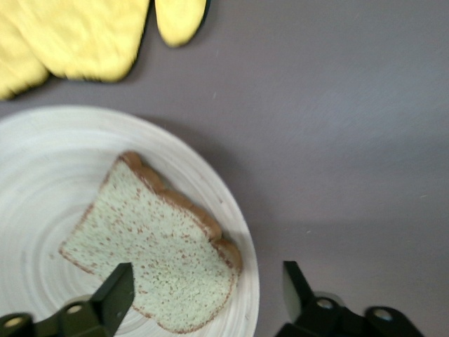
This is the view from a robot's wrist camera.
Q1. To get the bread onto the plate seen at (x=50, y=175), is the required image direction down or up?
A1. Up.

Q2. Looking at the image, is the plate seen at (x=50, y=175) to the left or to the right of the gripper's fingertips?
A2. Left.

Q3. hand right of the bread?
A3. Yes.

